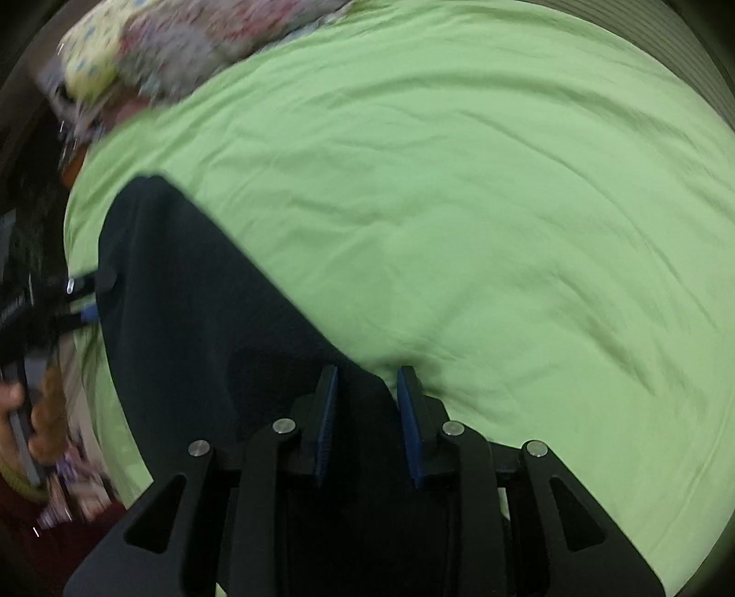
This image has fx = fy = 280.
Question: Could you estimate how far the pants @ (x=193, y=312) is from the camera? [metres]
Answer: 0.148 metres

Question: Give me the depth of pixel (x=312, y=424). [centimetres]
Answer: 7.7 centimetres

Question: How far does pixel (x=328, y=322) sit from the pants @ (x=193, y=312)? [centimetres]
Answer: 9.2 centimetres

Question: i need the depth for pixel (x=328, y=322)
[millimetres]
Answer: 125 millimetres

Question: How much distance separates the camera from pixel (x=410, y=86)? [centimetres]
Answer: 14.9 centimetres

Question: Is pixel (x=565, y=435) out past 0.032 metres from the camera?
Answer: yep

